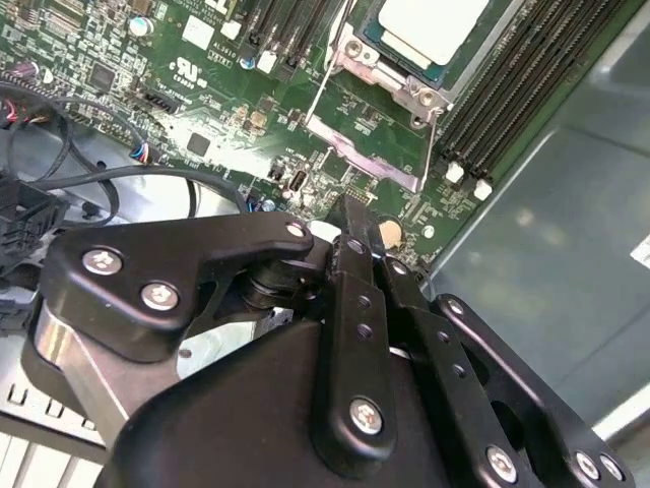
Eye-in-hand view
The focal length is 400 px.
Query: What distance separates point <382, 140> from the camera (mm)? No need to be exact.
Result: About 231 mm
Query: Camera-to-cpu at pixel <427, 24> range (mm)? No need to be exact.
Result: About 197 mm
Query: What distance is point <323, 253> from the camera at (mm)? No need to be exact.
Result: About 122 mm
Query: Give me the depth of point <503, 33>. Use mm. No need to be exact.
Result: About 205 mm
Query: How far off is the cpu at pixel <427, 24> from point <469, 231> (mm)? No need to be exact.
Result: About 121 mm
